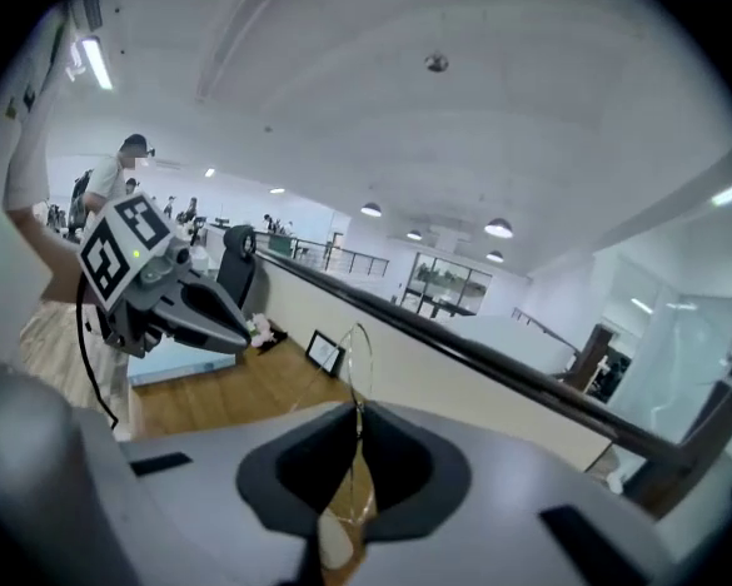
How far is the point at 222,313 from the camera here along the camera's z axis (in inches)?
7.41

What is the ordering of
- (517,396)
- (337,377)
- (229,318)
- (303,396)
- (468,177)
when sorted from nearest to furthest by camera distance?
(229,318)
(517,396)
(303,396)
(337,377)
(468,177)

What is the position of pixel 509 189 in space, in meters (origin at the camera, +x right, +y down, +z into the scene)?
(2.968, -2.176, 3.143)

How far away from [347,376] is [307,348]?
0.20 m

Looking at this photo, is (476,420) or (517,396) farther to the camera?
(476,420)

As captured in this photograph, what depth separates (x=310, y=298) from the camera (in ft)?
2.37

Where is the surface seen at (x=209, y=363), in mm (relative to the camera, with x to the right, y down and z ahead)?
(-467, 205, 442)

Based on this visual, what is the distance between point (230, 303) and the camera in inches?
7.98

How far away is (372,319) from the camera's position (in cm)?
56.1

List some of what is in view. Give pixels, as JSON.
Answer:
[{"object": "glasses", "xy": [359, 359]}]

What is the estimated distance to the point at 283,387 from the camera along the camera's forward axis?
0.51 metres

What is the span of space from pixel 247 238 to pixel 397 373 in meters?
0.98

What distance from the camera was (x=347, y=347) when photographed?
2.011ft

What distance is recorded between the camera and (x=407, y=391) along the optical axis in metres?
0.49

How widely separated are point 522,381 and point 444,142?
12.985 feet

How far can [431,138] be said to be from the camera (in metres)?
2.83

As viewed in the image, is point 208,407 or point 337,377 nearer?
point 208,407

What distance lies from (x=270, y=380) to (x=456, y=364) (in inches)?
21.09
